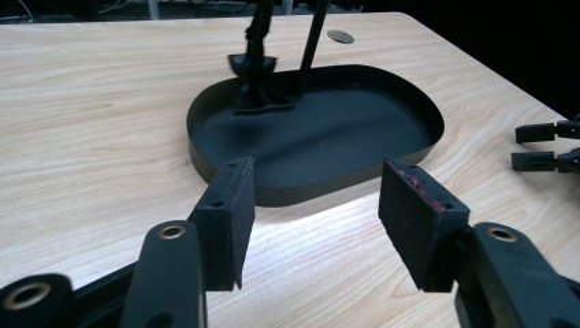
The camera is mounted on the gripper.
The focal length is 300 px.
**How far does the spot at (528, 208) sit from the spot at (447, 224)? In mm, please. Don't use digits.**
Three hundred forty millimetres

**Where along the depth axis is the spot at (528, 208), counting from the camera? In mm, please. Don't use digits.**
Three hundred twenty-three millimetres

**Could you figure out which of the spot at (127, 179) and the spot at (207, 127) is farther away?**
The spot at (207, 127)

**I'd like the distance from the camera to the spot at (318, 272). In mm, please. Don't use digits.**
Two hundred twenty-eight millimetres

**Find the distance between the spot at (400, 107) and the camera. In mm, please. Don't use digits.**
Four hundred millimetres

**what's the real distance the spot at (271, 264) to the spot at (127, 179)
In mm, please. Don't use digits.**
One hundred thirty-nine millimetres

